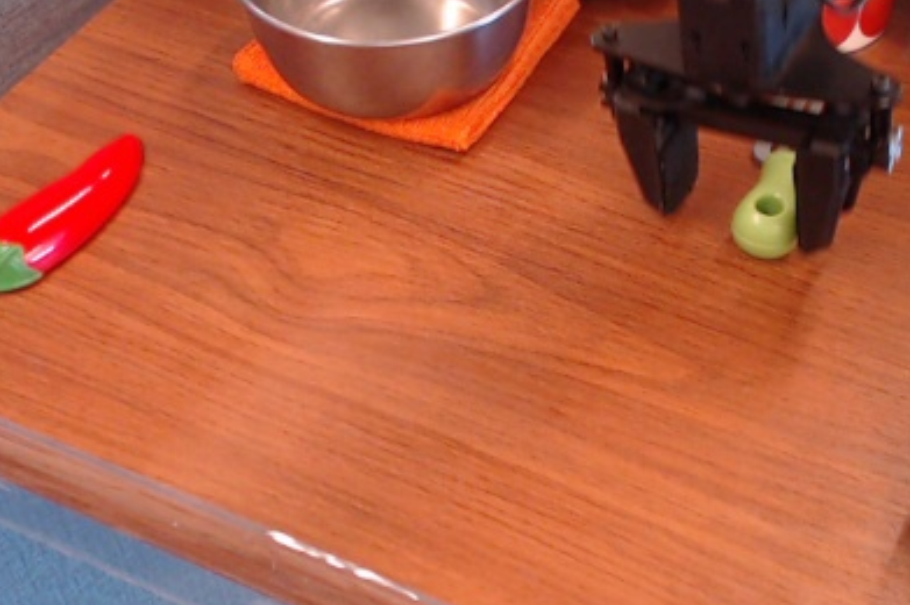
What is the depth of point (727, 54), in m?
0.428
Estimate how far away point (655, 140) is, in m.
0.468
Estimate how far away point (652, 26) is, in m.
0.461
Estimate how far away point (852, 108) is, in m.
0.433
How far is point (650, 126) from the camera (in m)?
0.464
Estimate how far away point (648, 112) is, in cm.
46.0
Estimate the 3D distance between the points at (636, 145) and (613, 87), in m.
0.021
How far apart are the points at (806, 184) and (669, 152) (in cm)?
5.4
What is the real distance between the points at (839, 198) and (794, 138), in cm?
2.4
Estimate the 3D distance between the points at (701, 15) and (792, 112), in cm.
4.8
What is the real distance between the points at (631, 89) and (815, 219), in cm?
7.3
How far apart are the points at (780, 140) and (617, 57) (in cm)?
6.1
